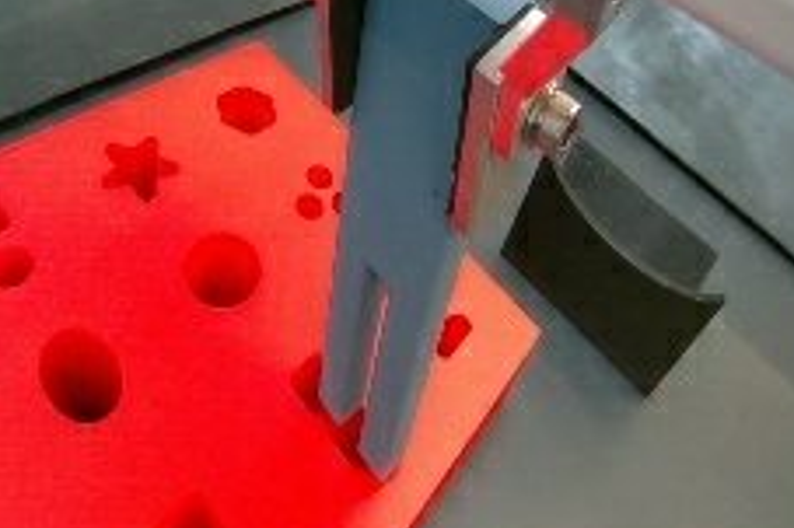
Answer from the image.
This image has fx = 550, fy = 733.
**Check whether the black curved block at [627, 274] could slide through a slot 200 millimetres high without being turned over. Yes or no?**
yes

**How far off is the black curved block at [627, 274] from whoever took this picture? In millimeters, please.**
Approximately 325 millimetres.

